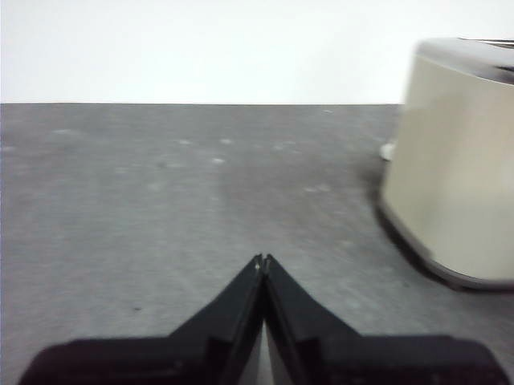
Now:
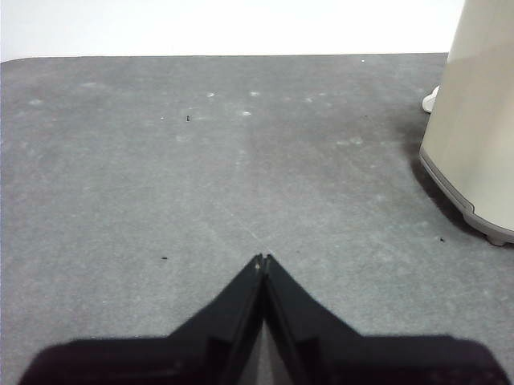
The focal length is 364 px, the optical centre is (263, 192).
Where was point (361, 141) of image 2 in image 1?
[327, 188]
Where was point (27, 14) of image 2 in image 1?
[1, 61]
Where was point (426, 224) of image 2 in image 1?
[390, 269]
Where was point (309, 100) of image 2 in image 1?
[278, 148]
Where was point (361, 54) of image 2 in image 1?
[325, 104]
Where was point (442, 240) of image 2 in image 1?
[405, 285]
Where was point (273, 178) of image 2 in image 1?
[245, 225]
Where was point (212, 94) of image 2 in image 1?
[185, 141]
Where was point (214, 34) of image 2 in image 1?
[188, 84]
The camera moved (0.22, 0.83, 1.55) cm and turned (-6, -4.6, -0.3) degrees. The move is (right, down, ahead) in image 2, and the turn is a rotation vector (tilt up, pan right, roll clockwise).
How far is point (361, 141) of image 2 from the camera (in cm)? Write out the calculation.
Match in image 1: (327, 188)
Lens distortion: small
With the camera's turn undone = (327, 188) rotated by (6, 4.6, 0.3) degrees = (358, 150)
Parallax in y = 150 - 141 = 9 px, too small to triangulate
Estimated depth ≈ 42.8 cm
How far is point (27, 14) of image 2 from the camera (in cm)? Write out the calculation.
Match in image 1: (1, 61)
Lens distortion: small
With the camera's turn undone = (1, 61) rotated by (6, 4.6, 0.3) degrees = (34, 23)
Parallax in y = 23 - 14 = 9 px, too small to triangulate
Estimated depth ≈ 62.3 cm
